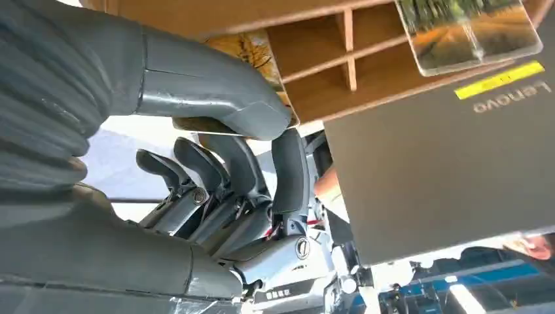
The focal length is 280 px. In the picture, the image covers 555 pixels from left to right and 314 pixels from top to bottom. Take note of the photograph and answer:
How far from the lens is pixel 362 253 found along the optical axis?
265 mm

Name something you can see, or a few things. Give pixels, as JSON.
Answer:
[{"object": "card", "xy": [251, 49]}]
